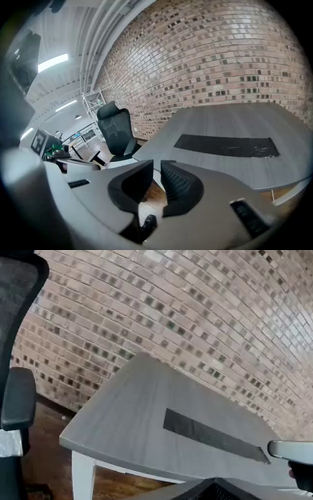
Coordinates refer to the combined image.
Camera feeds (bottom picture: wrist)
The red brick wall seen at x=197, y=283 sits 82.3 centimeters from the camera.
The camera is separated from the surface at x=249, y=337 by 87.3 centimeters.
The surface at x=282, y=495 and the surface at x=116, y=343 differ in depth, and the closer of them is the surface at x=282, y=495.
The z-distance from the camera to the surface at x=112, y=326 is 95.7 centimeters.
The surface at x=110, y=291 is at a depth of 89.4 centimeters.
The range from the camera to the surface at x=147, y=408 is 44.8 centimeters.
